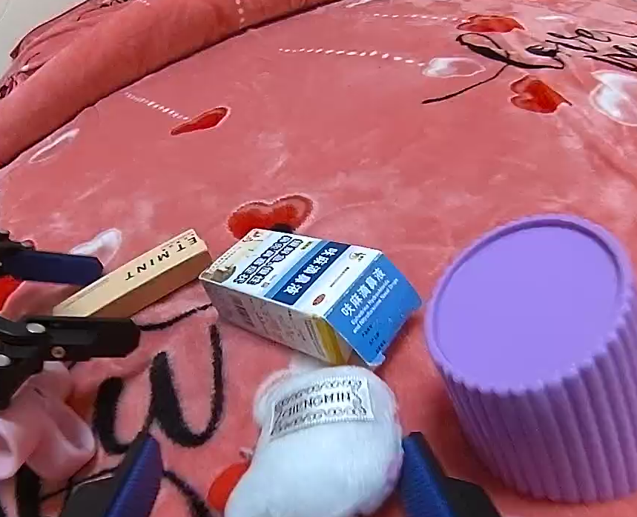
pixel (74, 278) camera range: 0.238m
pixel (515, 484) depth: 0.107m
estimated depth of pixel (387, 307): 0.154m
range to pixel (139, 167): 0.371m
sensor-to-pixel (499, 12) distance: 0.526m
